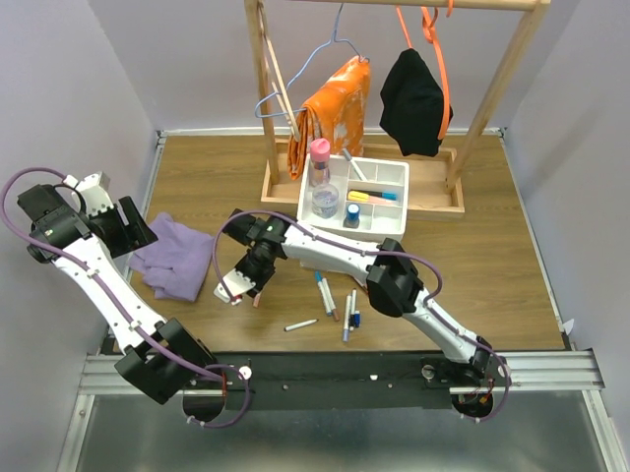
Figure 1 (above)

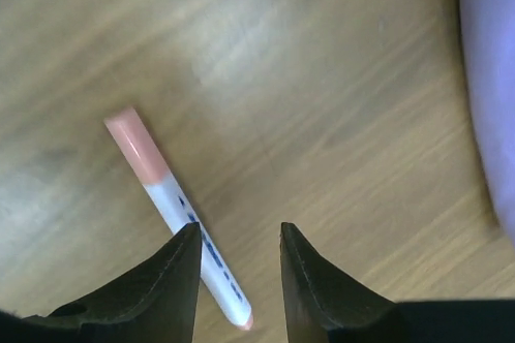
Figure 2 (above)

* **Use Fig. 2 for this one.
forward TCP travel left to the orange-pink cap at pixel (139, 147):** 0.033 meters
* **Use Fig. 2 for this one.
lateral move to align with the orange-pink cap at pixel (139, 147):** 0.040 meters left
